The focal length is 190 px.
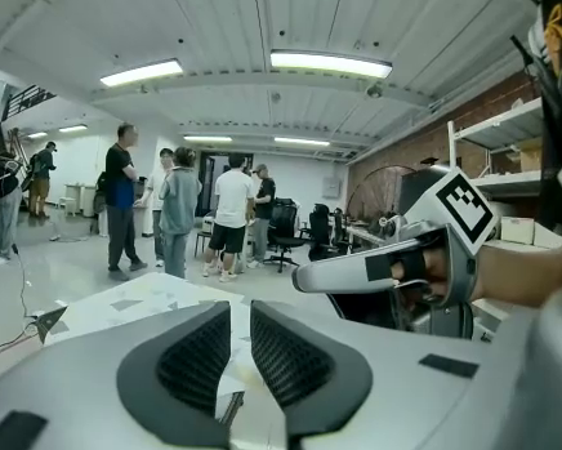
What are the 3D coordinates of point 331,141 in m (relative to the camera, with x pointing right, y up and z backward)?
(1.240, 1.918, -4.339)

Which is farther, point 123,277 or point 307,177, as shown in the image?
point 307,177

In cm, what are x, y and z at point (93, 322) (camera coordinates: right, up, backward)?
(-56.3, -33.5, -40.8)

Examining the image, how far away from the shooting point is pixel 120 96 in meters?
2.193

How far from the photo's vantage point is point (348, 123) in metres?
3.798

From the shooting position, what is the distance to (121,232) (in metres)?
1.700

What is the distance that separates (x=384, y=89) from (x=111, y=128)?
571.9 centimetres

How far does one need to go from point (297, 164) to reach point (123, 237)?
434.8cm

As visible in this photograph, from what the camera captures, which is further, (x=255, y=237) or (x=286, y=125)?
(x=286, y=125)

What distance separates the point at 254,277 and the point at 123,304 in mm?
2360

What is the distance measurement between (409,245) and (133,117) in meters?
5.308

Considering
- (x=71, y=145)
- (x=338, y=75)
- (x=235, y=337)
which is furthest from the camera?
(x=71, y=145)

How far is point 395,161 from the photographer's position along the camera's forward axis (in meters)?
3.631

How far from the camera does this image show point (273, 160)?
497.3 centimetres

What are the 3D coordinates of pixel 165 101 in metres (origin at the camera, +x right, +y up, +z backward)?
(-2.188, 2.451, -2.918)

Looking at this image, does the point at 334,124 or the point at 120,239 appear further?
the point at 334,124

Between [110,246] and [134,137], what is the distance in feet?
4.225

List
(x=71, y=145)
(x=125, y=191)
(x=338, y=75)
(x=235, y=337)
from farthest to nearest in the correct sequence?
(x=71, y=145), (x=338, y=75), (x=125, y=191), (x=235, y=337)

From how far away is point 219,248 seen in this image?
246.0 cm

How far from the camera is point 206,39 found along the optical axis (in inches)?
60.90

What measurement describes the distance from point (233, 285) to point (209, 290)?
5.728ft

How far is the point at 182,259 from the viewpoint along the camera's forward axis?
183.5 centimetres

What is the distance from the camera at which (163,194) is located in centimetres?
156.9
